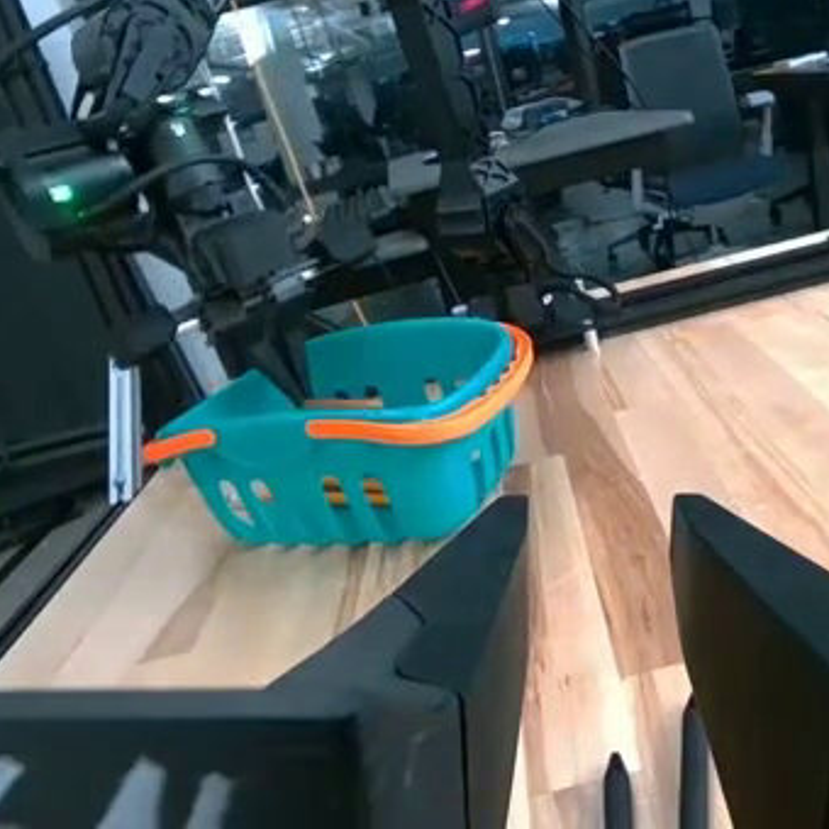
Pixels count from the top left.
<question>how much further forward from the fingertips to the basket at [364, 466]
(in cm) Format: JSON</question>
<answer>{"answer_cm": 32.5}</answer>
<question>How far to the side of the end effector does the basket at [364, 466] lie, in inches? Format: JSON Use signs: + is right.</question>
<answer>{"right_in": -4.3}</answer>
